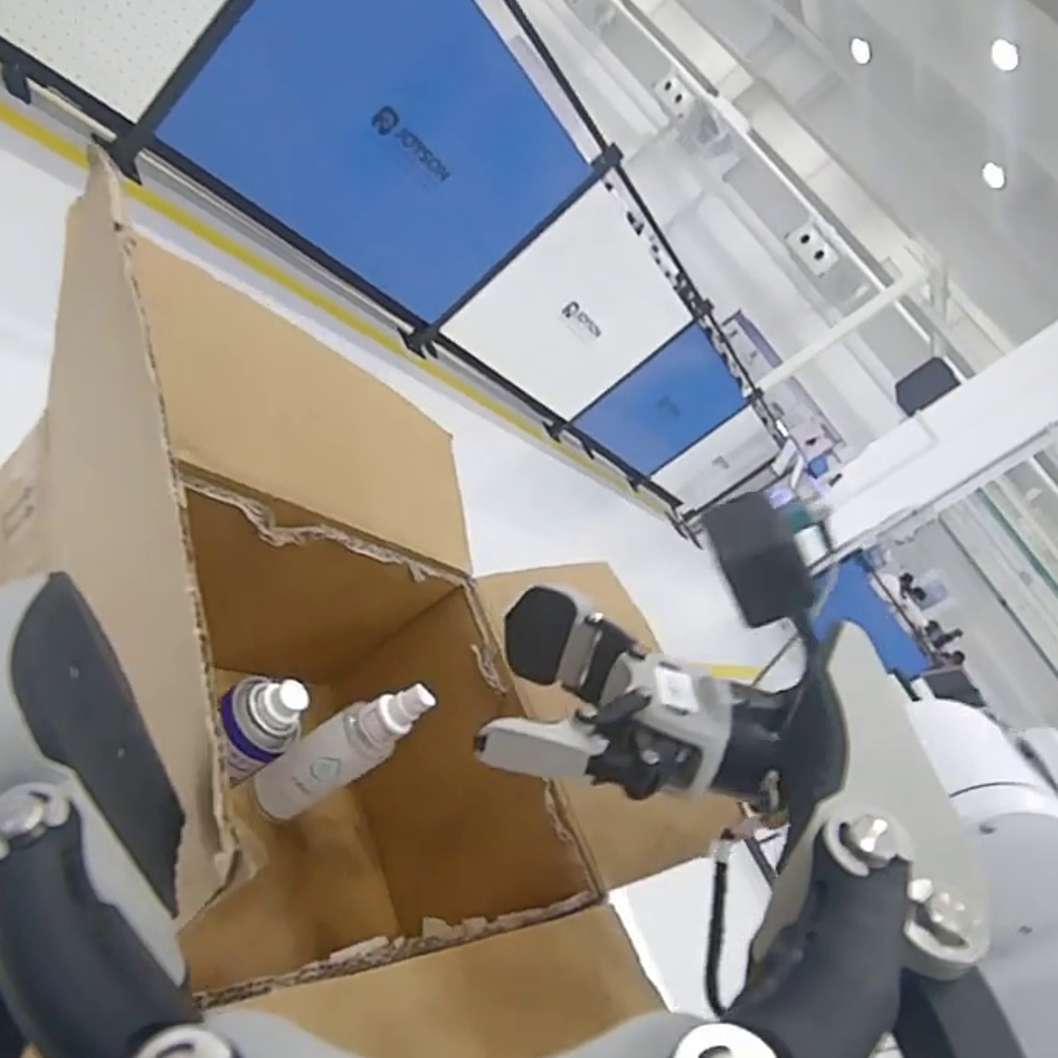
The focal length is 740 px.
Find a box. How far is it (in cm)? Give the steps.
Position in the image: (244, 503)
Opposite edges: (14, 455), (652, 993)
Span in the image = √((652 - 14)² + (993 - 455)²) = 835 px
True span ≈ 41.7 cm
Depth = focal length × true span / span in the image = 740 × 41.7 / 835 = 37.0 cm
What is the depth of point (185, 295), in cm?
38.5
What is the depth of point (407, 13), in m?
2.065
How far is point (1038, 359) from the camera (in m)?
5.271
